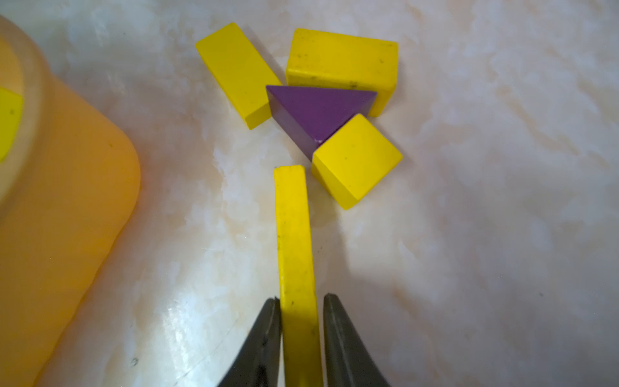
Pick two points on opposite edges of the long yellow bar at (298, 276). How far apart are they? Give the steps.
Real size ≈ 1.4 cm
Edges: (280, 278), (313, 275)
Apparent size = √((313 - 280)² + (278 - 275)²) = 33 px
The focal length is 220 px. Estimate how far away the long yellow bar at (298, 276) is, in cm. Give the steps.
Distance from the camera = focal length × real size / apparent size = 220 × 1.4 / 33 = 9.3 cm
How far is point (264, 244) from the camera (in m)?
0.119
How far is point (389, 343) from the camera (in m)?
0.107
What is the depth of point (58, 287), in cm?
9.0
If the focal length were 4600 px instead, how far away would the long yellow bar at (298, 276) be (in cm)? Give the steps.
Distance from the camera = focal length × real size / apparent size = 4600 × 1.4 / 33 = 195.2 cm
